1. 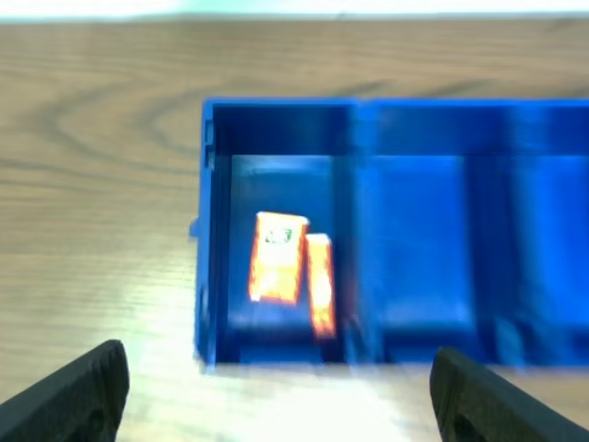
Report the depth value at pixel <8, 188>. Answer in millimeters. roughly 305 mm
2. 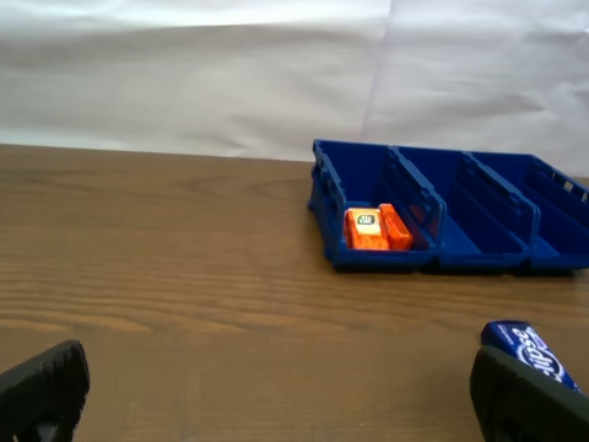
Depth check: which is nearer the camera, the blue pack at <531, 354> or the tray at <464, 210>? the blue pack
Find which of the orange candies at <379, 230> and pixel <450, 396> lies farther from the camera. the orange candies at <379, 230>
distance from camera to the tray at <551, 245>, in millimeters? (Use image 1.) roughly 314 mm
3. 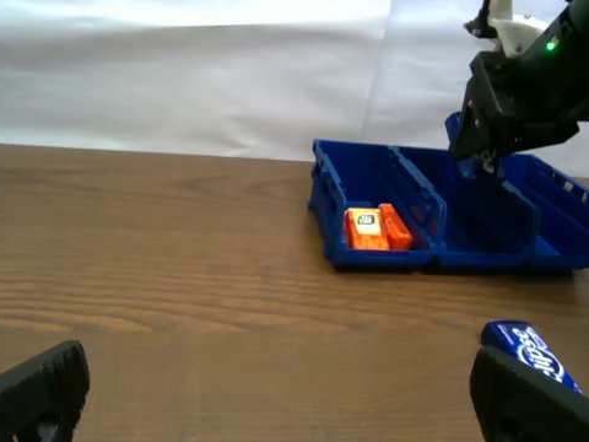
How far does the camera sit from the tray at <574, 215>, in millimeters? roughly 461 mm
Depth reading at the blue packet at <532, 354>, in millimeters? roughly 308 mm
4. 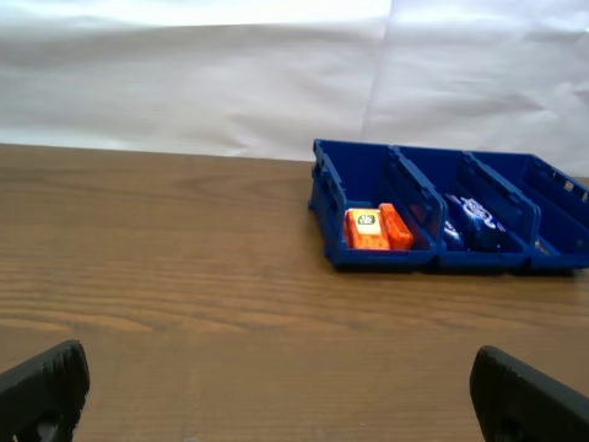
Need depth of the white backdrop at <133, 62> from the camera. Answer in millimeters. roughly 510 mm
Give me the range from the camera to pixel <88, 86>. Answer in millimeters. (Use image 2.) roughly 518 mm
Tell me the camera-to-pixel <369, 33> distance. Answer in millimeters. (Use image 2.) roughly 533 mm
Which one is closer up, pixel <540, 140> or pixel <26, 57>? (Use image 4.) pixel <26, 57>
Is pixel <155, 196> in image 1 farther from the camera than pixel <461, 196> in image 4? no
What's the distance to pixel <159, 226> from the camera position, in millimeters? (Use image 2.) roughly 424 mm
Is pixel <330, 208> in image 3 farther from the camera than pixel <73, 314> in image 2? yes
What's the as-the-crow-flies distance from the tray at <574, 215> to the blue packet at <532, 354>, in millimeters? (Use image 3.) roughly 229 mm
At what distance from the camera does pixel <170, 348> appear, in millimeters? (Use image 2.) roughly 293 mm
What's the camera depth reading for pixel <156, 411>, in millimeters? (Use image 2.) roughly 250 mm
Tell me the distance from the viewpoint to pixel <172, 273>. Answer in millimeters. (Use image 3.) roughly 364 mm
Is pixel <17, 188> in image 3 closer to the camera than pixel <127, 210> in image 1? no
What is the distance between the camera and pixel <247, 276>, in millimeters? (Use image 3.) roughly 375 mm
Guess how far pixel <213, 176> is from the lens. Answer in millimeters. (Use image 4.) roughly 539 mm
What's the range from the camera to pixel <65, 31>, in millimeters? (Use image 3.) roughly 480 mm
